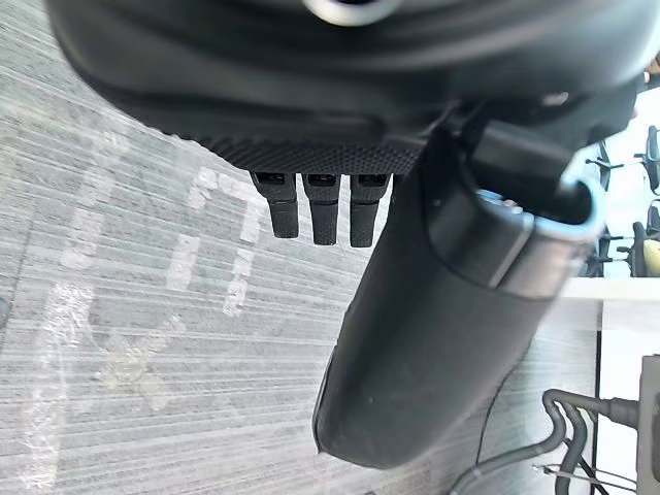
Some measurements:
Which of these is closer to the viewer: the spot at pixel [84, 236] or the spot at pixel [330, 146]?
spot at pixel [330, 146]

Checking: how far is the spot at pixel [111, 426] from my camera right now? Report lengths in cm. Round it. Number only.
51

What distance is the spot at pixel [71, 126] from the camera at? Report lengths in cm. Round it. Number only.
48

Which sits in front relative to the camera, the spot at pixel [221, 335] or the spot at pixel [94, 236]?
spot at pixel [94, 236]

